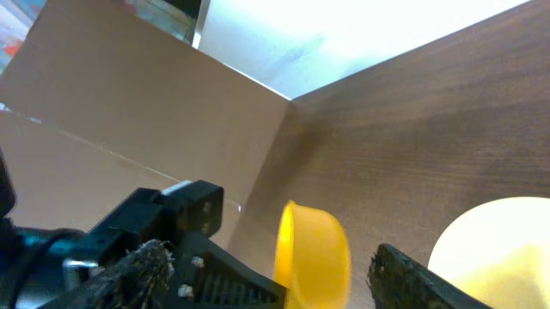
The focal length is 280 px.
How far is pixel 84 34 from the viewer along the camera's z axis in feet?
2.579

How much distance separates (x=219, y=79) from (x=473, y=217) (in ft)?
2.698

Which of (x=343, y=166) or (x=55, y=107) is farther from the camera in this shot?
(x=55, y=107)

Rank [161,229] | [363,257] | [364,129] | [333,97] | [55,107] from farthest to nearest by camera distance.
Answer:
[55,107], [333,97], [364,129], [363,257], [161,229]

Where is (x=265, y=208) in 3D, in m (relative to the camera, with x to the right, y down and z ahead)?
(-0.019, 0.150, 0.772)

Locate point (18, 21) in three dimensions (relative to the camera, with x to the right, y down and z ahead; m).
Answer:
(-1.149, -0.598, 1.254)

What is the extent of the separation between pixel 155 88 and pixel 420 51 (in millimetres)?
713

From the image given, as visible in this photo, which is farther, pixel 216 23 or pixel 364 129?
pixel 216 23

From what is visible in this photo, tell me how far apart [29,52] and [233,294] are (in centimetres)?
94.3

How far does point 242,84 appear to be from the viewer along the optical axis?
930 millimetres

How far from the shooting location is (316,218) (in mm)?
138

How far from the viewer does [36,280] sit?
0.126m

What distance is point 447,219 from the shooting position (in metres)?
0.310

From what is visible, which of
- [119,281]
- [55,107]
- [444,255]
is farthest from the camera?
[55,107]

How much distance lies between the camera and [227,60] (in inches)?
35.02

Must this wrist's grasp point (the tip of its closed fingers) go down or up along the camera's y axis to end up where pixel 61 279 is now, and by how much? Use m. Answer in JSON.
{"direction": "down", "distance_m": 0.023}

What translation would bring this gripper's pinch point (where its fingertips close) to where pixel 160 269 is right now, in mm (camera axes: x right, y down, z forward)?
(-36, 3, -5)

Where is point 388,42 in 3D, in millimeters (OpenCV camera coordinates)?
(213, -207, 513)

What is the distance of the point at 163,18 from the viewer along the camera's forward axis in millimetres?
866

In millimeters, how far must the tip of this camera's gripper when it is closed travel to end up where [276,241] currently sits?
570

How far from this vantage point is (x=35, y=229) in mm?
152

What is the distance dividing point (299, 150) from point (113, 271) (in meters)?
0.688

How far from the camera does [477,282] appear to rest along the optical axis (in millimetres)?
216

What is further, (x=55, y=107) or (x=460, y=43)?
(x=55, y=107)

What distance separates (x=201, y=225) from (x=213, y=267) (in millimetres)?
50

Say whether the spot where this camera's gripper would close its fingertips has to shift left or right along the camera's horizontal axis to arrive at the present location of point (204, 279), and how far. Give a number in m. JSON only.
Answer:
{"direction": "left", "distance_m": 0.036}
